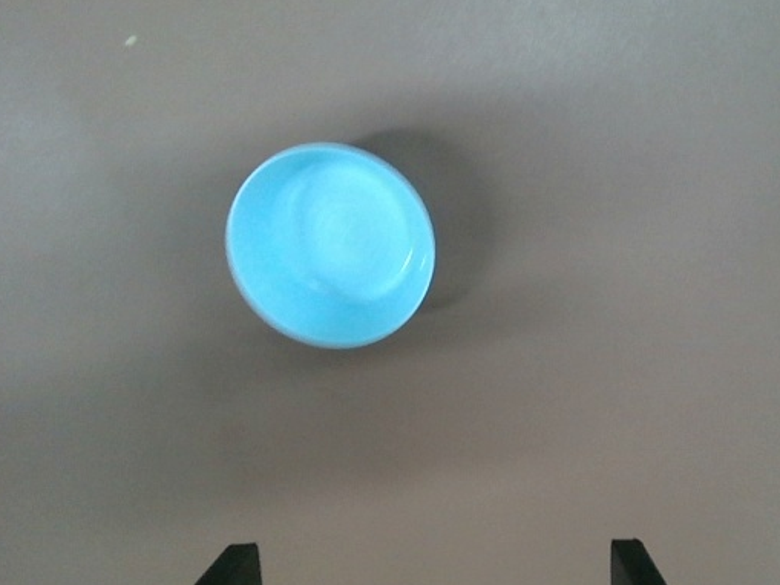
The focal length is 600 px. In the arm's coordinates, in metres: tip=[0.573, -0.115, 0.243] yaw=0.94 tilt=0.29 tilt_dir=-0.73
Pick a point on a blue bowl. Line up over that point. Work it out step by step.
Blue bowl: pixel (330, 244)
Going straight down, the gripper lands at: (466, 277)
Offset right in the picture ≈ -0.087 m
Offset up in the picture ≈ 0.024 m
Picture right, in the arm's axes = (cos(yaw), sin(yaw)) = (cos(0.94), sin(0.94)) = (0.590, 0.808)
Picture up, in the arm's axes = (-sin(yaw), cos(yaw)) = (-0.808, 0.590)
Move = offset right × picture right + offset up × picture up = -0.087 × (0.590, 0.808) + 0.024 × (-0.808, 0.590) = (-0.071, -0.056) m
Target = tip + move = (0.573, -0.115) + (-0.071, -0.056) = (0.502, -0.171) m
Distance to move = √((-0.071)² + (-0.056)²) = 0.090 m
Already lined up (within 0.02 m)? 0.090 ≥ 0.02, so no
